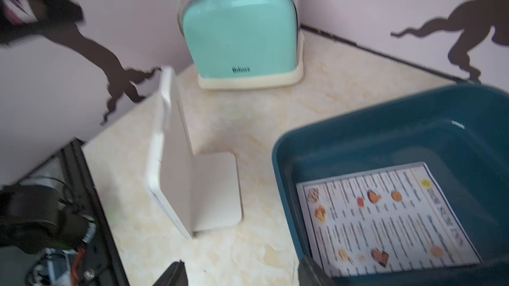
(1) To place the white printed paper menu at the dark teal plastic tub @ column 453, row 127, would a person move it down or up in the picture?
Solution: Up.
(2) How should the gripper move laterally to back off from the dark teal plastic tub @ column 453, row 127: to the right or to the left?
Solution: Left.
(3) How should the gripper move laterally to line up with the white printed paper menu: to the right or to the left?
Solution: Right.
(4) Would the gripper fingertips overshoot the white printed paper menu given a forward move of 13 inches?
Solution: Yes.
